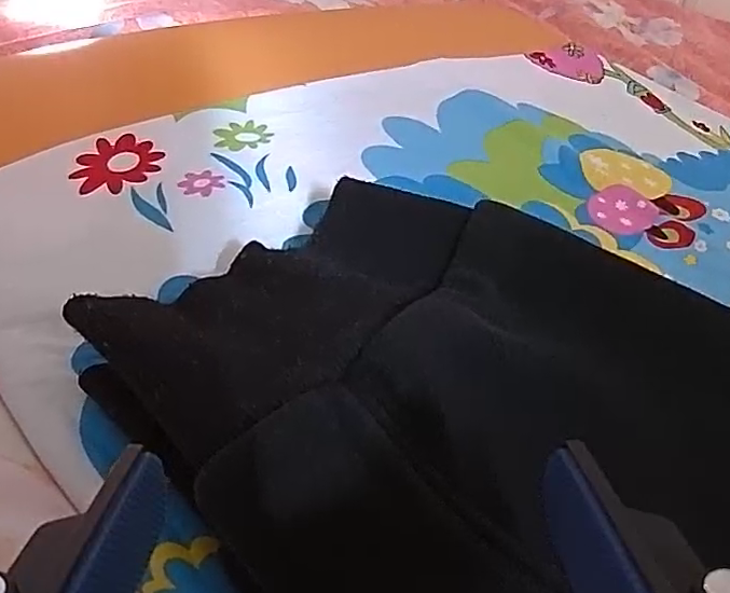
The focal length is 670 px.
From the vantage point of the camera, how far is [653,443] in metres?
0.188

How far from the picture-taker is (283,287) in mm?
204

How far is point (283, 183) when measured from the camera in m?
0.286

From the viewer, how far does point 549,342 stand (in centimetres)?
20.9

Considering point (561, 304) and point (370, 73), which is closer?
point (561, 304)

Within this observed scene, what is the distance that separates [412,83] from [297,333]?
0.262 metres

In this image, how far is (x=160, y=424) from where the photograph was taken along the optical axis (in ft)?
0.570

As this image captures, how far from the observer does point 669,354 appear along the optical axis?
21.4cm

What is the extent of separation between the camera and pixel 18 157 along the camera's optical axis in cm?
26.0

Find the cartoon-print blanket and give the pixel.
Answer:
(642,152)

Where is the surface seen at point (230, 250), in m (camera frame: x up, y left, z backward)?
(0.017, 0.051, -0.251)

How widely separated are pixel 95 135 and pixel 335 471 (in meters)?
0.206

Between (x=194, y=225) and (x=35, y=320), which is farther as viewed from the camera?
(x=194, y=225)

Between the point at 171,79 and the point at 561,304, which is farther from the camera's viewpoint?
the point at 171,79

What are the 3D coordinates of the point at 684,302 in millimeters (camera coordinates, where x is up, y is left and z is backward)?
(-2, -117, -226)

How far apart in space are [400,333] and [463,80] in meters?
0.290

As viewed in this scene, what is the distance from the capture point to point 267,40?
40.9cm

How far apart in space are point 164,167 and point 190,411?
0.150m
